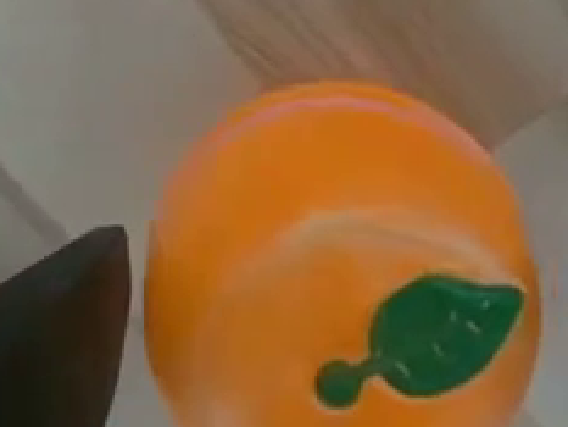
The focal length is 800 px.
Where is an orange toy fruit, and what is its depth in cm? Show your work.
Position in the image: (337, 291)
Opposite edges: (145, 296), (537, 296)
Apparent span = 537 - 145 = 392 px
True span ≈ 4.7 cm
Depth = focal length * true span / apparent span = 800 * 4.7 / 392 = 9.6 cm
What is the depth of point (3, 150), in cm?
13.4
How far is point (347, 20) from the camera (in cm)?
12.5
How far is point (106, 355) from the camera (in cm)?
9.4
